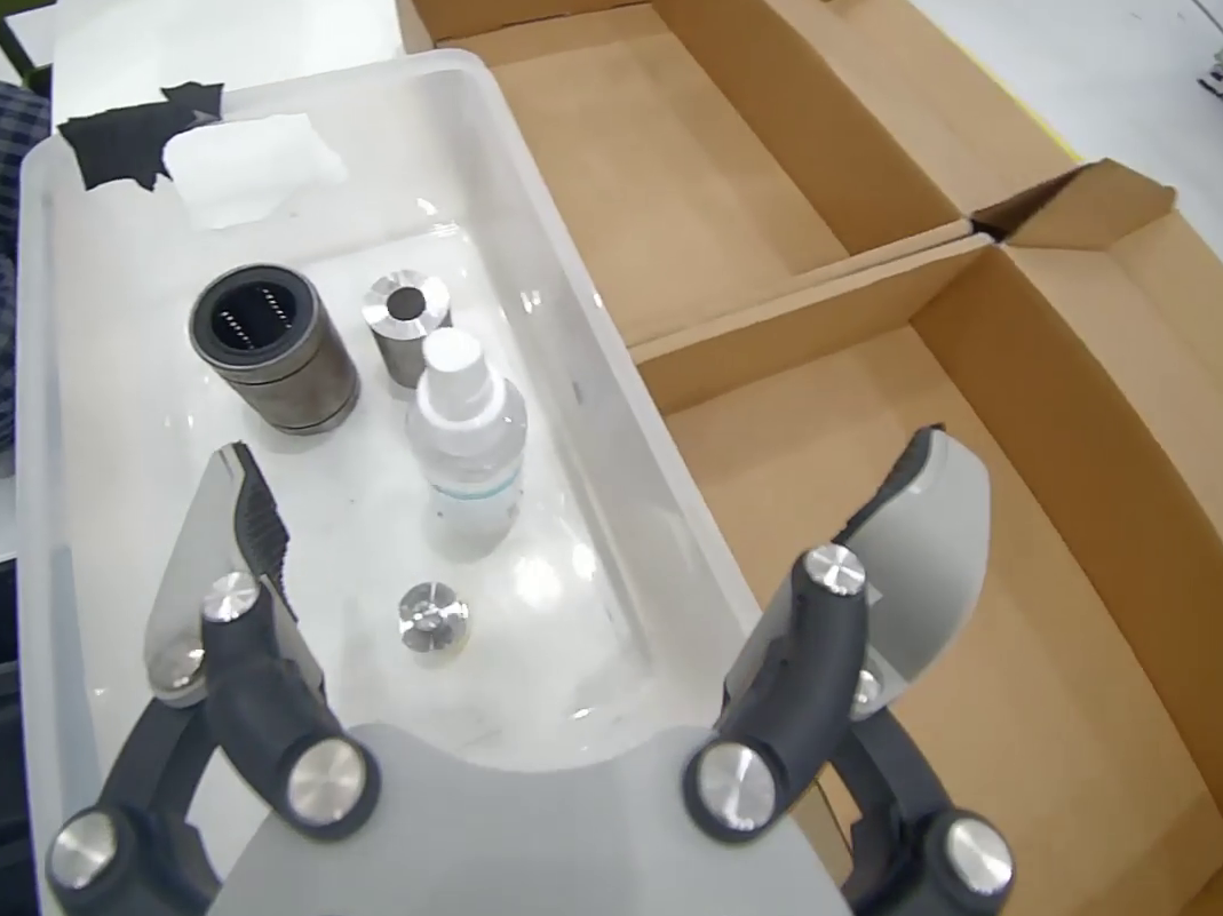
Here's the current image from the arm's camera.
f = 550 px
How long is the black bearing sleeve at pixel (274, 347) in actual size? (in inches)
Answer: 3.2 inches
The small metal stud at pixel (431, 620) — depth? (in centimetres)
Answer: 19.6 centimetres
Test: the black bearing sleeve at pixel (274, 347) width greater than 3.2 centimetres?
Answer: yes
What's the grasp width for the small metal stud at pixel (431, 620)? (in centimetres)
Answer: 2.4 centimetres
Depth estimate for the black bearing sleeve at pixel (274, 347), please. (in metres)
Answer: 0.214 metres
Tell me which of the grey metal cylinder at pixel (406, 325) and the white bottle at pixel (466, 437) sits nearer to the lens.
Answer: the white bottle
